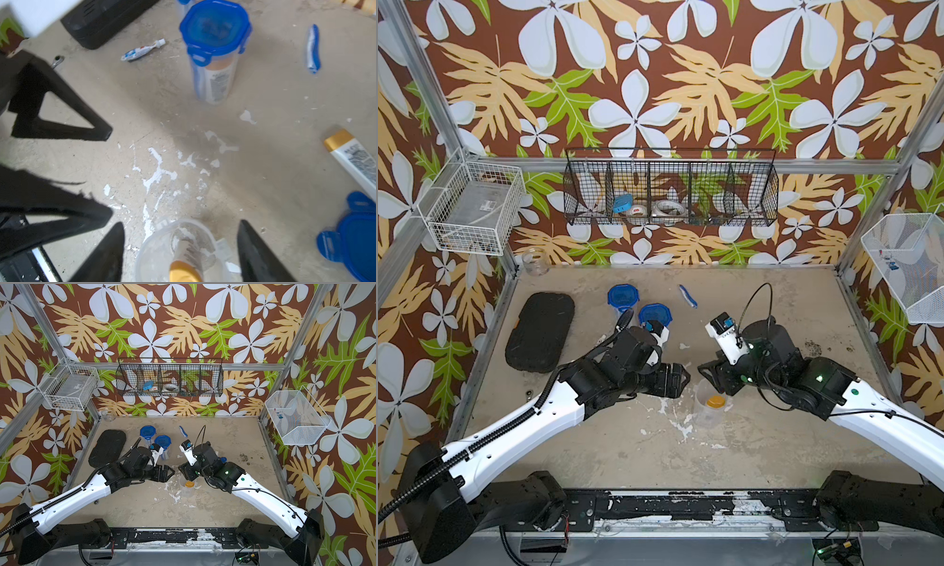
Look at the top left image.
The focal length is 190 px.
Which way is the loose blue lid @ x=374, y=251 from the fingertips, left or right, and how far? Right by 25.3 cm
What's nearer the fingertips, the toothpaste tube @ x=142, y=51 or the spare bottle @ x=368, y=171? The spare bottle
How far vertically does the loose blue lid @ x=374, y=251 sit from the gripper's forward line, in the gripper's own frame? Down by 16.3 cm
